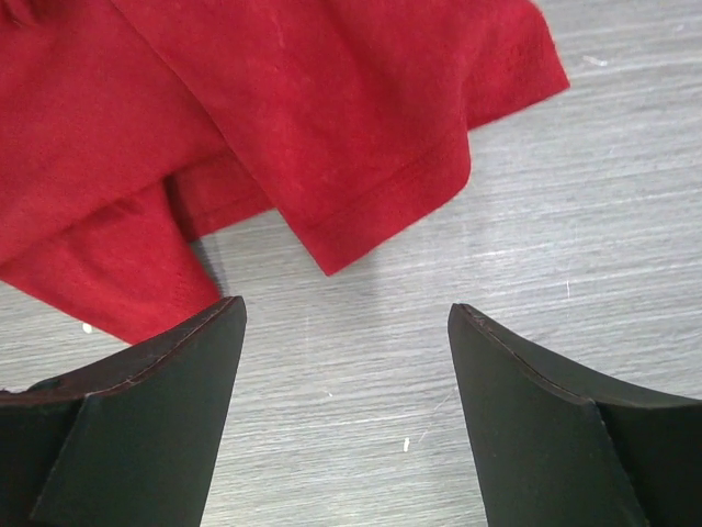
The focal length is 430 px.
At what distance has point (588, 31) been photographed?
204 mm

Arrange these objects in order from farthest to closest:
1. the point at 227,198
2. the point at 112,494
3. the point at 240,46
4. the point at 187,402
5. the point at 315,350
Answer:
1. the point at 315,350
2. the point at 227,198
3. the point at 240,46
4. the point at 187,402
5. the point at 112,494

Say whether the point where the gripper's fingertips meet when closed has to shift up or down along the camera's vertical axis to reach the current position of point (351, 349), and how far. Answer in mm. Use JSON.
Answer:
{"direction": "down", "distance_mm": 29}

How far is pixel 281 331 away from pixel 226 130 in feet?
0.34

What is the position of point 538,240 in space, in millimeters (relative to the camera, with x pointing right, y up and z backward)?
(97, 11, -224)

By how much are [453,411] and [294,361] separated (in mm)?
94

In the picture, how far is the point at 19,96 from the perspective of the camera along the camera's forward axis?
18.8cm

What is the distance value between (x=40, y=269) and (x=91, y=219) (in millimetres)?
41

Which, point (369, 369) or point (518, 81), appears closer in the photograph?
point (518, 81)

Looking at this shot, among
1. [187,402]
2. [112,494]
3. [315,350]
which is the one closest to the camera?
[112,494]

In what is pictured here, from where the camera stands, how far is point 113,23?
0.18m

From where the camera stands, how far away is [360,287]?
22.5 centimetres

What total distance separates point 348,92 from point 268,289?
0.341 feet

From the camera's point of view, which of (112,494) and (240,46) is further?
(240,46)

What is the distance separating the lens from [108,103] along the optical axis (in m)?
0.18

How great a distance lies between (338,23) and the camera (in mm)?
181

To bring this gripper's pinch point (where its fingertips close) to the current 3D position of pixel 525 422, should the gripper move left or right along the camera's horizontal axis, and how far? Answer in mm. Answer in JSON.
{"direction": "right", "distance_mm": 37}

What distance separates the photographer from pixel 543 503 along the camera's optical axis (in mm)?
79

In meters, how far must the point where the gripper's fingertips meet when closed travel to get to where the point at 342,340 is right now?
0.09

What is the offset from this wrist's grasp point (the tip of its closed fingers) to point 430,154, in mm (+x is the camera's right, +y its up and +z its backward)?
(37, 65, -38)

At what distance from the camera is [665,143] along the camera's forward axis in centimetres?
21.6

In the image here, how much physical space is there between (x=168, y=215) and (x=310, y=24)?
0.345 ft

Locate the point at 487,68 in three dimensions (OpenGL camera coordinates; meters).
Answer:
(0.060, 0.086, -0.190)

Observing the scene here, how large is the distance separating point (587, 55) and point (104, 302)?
26.8 cm

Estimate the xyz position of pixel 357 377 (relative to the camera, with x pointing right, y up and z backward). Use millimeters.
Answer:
(2, -63, -235)

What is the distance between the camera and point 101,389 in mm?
72

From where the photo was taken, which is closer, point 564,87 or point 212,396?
point 212,396
